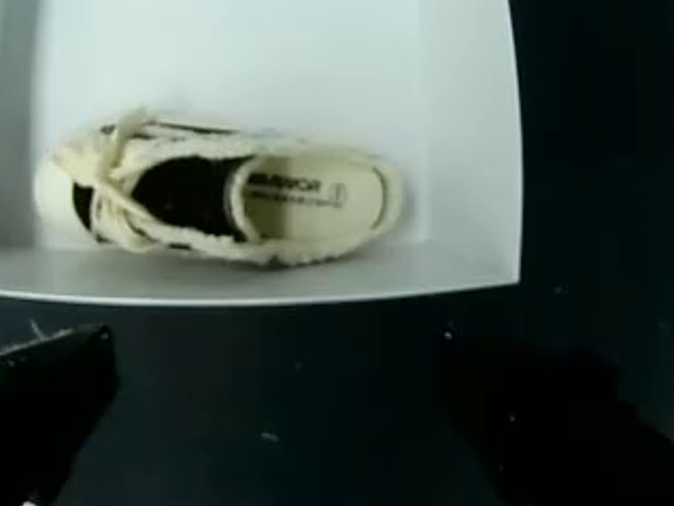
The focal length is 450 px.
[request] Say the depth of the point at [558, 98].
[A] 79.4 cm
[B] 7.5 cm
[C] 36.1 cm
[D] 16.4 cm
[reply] C
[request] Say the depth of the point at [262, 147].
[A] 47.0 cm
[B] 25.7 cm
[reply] B
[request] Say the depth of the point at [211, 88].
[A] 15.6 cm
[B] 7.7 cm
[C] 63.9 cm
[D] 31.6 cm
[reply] D
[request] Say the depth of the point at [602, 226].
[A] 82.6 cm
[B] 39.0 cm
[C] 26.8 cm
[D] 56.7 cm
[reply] B
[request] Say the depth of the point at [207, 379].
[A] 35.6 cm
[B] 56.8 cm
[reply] A
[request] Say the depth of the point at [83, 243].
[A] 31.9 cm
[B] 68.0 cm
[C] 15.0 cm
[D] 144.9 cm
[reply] A
